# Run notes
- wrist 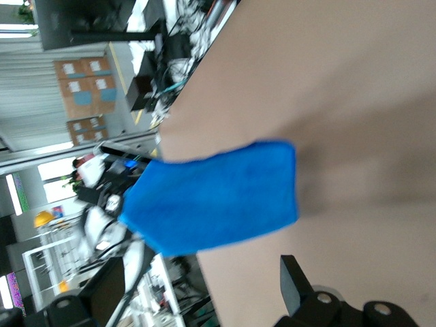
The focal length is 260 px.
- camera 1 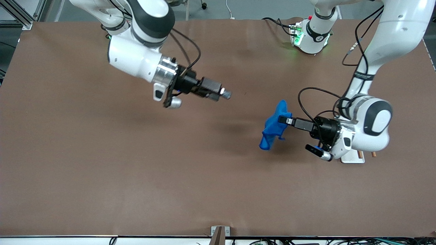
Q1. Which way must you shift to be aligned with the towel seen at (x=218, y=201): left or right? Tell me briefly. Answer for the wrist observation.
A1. Relative to my fingers, the towel seen at (x=218, y=201) is on my right.

